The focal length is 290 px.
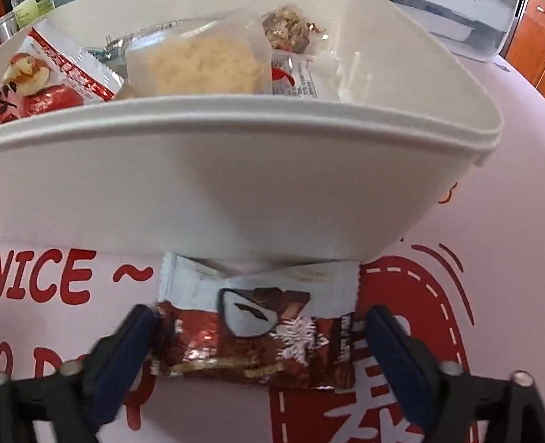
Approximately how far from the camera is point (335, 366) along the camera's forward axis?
10.0 cm

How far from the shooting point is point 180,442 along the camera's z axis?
3.33 inches

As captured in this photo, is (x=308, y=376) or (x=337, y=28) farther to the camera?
(x=337, y=28)

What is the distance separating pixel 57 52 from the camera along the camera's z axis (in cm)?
11.9

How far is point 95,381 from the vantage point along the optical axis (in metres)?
0.060

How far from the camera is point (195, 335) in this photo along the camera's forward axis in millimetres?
97

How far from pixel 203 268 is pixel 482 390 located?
10.8 centimetres

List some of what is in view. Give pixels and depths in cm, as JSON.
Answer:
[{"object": "bin", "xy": [183, 166], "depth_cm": 6.7}, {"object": "chocolate bar", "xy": [253, 342], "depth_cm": 9.7}]

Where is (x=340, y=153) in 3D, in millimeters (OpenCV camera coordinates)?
(15, -15, 63)

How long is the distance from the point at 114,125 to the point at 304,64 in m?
0.134

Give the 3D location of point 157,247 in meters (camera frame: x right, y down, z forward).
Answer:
(-0.048, 0.011, 0.115)

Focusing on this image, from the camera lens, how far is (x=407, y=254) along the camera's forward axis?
0.134 metres

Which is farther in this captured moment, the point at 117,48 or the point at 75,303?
the point at 117,48

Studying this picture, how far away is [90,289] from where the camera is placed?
0.382ft

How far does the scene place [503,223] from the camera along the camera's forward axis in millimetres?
149

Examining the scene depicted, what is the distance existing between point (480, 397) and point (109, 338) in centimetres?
11.4

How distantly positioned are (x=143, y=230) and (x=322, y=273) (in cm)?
7.1

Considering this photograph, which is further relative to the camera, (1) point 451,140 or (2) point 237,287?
(2) point 237,287
